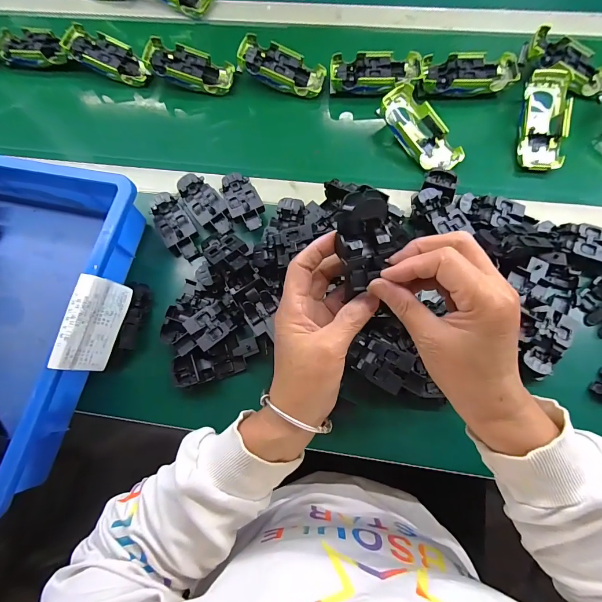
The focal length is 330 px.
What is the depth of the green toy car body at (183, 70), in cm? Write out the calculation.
Endpoints: (143, 51), (232, 84)
Real span: about 15.0 cm
Span in pixels = sqrt((232 - 143)^2 + (84 - 51)^2) = 95 px
Distance = focal length * real span / span in pixels = 330 * 15.0 / 95 = 52.1 cm
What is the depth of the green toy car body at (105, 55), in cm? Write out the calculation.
Endpoints: (62, 36), (149, 80)
Real span: about 15.8 cm
Span in pixels = sqrt((149 - 62)^2 + (80 - 36)^2) = 97 px
Distance = focal length * real span / span in pixels = 330 * 15.8 / 97 = 53.8 cm
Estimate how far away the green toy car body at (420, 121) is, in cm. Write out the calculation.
Endpoints: (390, 90), (450, 170)
Real span: about 13.9 cm
Span in pixels = sqrt((450 - 390)^2 + (170 - 90)^2) = 100 px
Distance = focal length * real span / span in pixels = 330 * 13.9 / 100 = 45.9 cm
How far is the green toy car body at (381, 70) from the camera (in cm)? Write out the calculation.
Endpoints: (329, 73), (421, 73)
Real span: about 13.8 cm
Span in pixels = 421 - 329 = 92 px
Distance = focal length * real span / span in pixels = 330 * 13.8 / 92 = 49.5 cm
